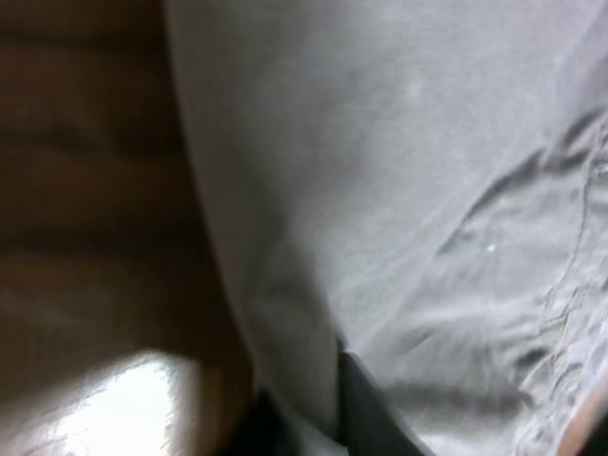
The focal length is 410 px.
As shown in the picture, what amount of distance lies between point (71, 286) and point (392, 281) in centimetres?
9.3

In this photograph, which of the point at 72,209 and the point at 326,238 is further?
the point at 326,238

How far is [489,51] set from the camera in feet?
0.45

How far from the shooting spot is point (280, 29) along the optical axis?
0.288 feet

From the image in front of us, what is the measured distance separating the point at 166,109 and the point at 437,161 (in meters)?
0.09

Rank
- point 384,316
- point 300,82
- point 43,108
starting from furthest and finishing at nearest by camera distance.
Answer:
1. point 384,316
2. point 300,82
3. point 43,108

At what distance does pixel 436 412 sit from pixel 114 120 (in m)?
0.18

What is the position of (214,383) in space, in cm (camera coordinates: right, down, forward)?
(-2.3, 4.0, 10.6)

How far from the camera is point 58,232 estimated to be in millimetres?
75

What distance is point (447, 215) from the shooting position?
146 millimetres

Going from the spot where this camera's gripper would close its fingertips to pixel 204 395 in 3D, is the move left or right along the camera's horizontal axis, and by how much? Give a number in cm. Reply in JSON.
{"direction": "left", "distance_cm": 2.7}

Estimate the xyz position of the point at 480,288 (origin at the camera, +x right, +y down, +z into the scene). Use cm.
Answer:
(7.7, 2.6, 17.7)

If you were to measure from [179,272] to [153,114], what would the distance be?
0.03m

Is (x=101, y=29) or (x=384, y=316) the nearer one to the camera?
(x=101, y=29)

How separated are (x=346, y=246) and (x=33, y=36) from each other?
8.4 cm

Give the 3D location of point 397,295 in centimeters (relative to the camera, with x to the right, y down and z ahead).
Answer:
(3.2, 2.3, 14.0)

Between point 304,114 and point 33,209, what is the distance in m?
0.06

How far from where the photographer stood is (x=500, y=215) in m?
0.17

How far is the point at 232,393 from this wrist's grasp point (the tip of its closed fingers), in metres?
0.03

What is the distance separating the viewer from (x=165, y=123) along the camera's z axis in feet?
0.27

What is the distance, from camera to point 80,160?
0.243 feet

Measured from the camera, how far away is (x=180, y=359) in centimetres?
9.8

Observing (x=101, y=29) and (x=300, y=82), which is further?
(x=300, y=82)

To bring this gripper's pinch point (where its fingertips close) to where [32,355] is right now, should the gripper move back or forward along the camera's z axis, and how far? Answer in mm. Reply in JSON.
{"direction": "back", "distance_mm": 17}

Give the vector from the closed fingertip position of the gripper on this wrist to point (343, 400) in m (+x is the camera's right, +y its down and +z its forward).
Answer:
(0.005, -0.003, -0.022)

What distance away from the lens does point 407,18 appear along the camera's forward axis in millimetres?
109

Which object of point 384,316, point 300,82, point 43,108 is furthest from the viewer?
point 384,316
